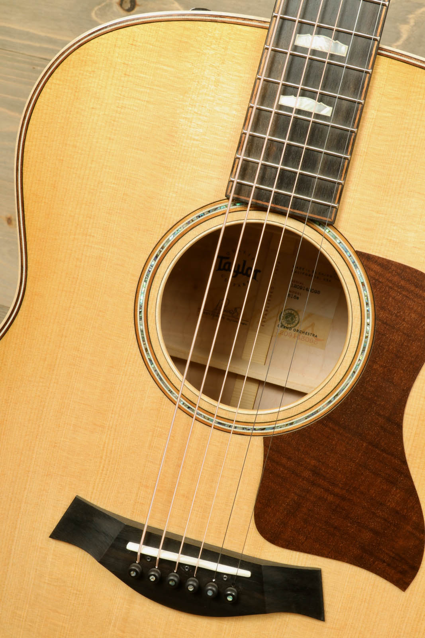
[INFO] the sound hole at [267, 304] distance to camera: 0.445 m
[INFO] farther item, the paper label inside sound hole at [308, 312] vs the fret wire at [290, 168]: the paper label inside sound hole
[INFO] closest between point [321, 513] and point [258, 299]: point [321, 513]
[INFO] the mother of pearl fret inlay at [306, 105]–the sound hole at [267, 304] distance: 0.141 m
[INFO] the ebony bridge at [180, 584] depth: 0.337 m
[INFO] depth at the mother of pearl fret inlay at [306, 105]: 0.339 m
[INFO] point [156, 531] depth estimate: 0.343 m
